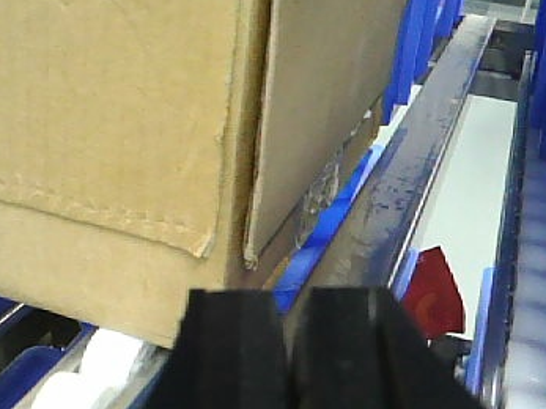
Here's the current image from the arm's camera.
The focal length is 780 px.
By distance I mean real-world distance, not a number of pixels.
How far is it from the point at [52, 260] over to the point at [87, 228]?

3 cm.

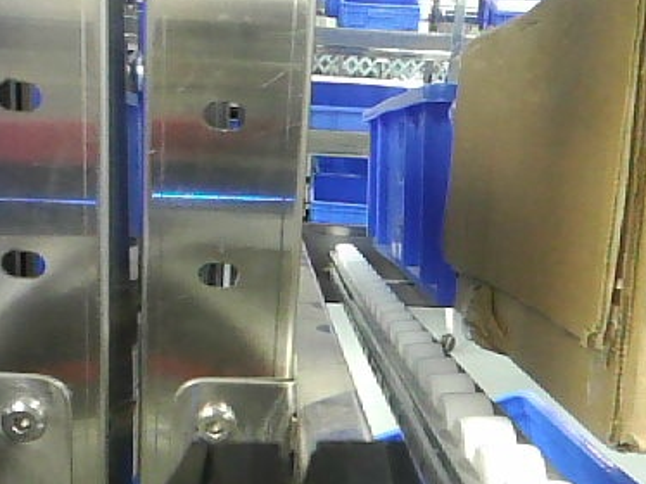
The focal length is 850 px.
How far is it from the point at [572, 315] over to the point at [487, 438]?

9 cm.

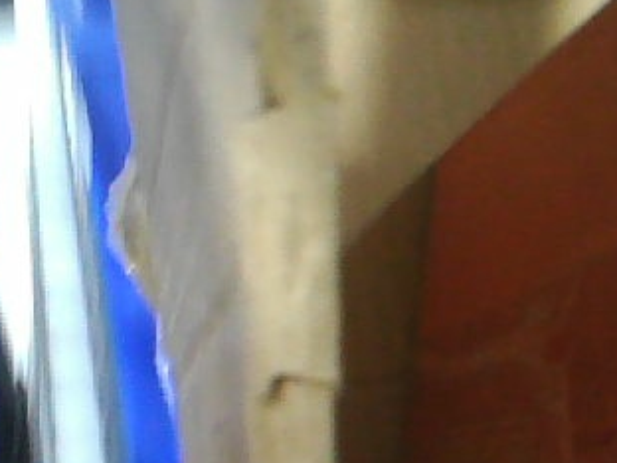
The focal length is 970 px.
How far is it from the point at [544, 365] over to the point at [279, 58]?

12 cm.

